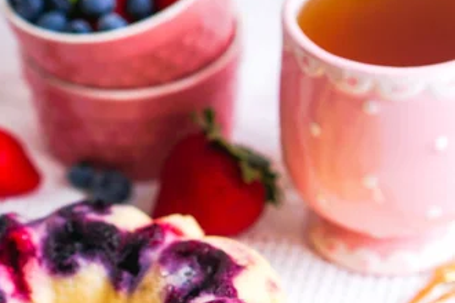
Question: Determine whether the strawberry at (215, 182) is wider than 1.7 cm. Write 1 for yes and 0 for no.
Answer: 1

Question: Find the distance between the pink ceramic bowl at (138, 42) and the camera. (Unit: cm)
Answer: 66.9 cm, roughly.

Question: Find the depth of the strawberry at (215, 182). (Unit: cm)
Answer: Estimated at 66.6 cm.

Question: What distance separates the stacked pink bowl at (131, 73) from the camera? (Unit: cm)
Answer: The depth is 68.2 cm.

